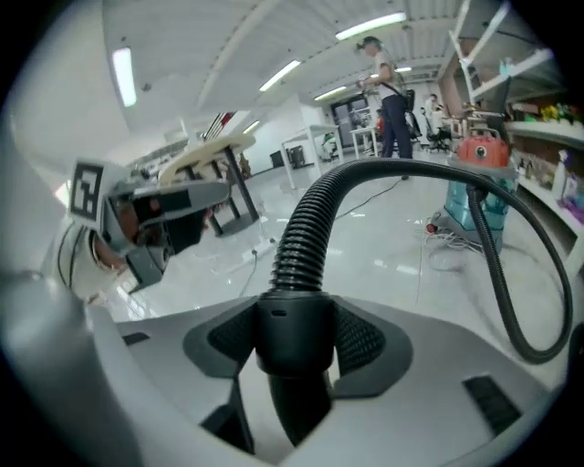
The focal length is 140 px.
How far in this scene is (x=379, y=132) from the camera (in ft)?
9.130

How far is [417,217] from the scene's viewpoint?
2.057 ft

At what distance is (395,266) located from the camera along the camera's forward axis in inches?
17.46

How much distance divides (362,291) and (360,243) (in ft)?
0.869

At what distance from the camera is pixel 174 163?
2.486 feet

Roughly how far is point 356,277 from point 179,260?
150.8 centimetres

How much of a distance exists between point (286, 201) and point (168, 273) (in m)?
1.453

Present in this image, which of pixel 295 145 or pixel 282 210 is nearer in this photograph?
pixel 282 210

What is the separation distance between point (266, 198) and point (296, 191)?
1.653ft

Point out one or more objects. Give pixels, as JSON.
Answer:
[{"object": "vacuum cleaner", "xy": [479, 170]}, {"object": "ribbed hose", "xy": [305, 229]}]

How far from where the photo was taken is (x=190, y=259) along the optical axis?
3.485ft

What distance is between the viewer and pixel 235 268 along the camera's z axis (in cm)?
75.0

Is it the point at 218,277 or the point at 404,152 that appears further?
the point at 404,152

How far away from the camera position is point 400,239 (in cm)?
55.0

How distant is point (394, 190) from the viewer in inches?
40.50

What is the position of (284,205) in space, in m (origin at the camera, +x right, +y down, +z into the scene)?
(-0.089, -0.250, 1.507)

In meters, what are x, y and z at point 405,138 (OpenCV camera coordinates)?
(1.209, -0.962, 1.059)

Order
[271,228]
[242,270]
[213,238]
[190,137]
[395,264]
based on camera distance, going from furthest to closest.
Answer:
[190,137] → [213,238] → [271,228] → [242,270] → [395,264]
